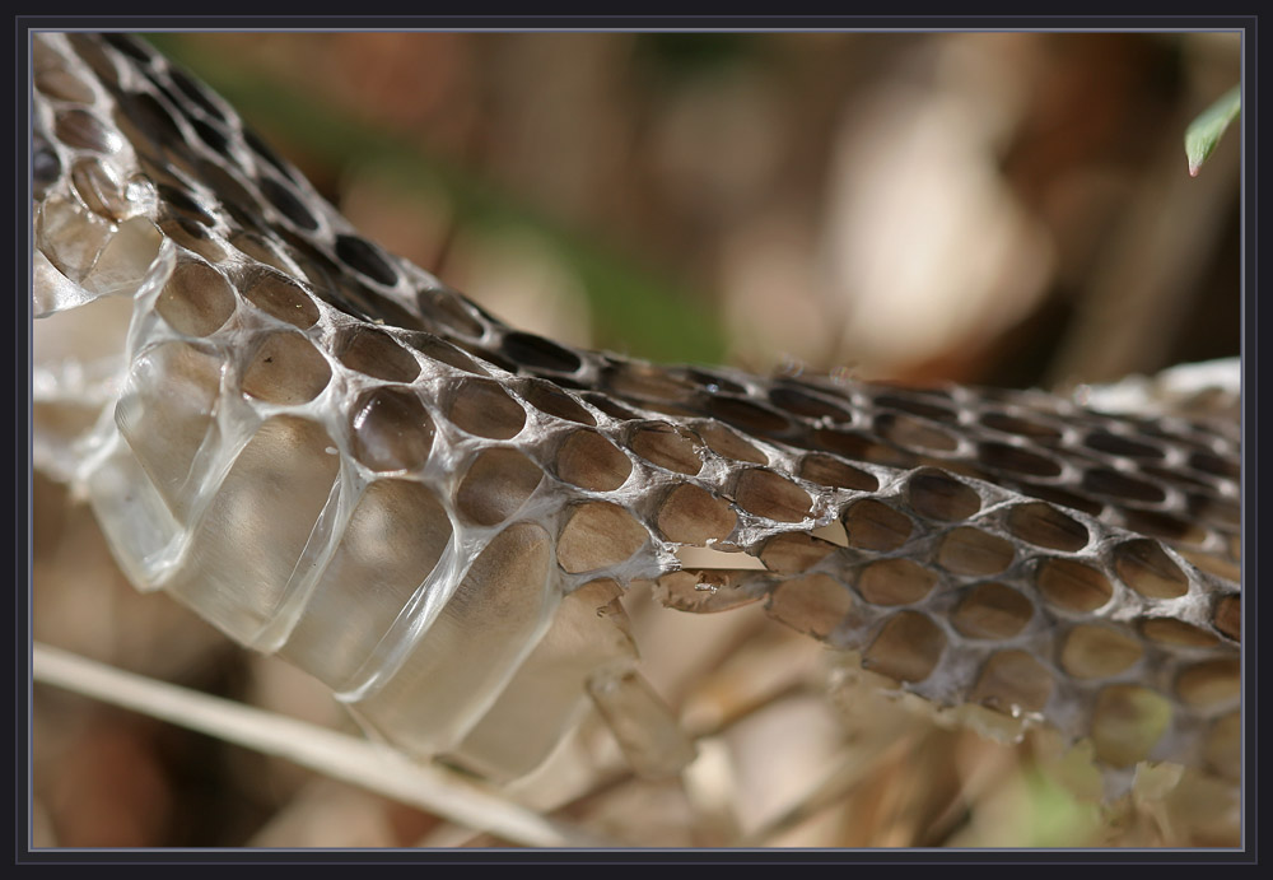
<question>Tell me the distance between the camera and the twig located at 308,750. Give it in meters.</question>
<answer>0.129 meters.</answer>
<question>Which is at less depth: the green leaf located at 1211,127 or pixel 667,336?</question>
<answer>The green leaf located at 1211,127.</answer>
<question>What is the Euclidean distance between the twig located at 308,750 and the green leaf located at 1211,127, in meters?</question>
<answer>0.082 meters.</answer>
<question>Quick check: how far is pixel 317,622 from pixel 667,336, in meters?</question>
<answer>0.105 meters.</answer>
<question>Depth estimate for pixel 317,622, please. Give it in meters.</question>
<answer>0.091 meters.</answer>
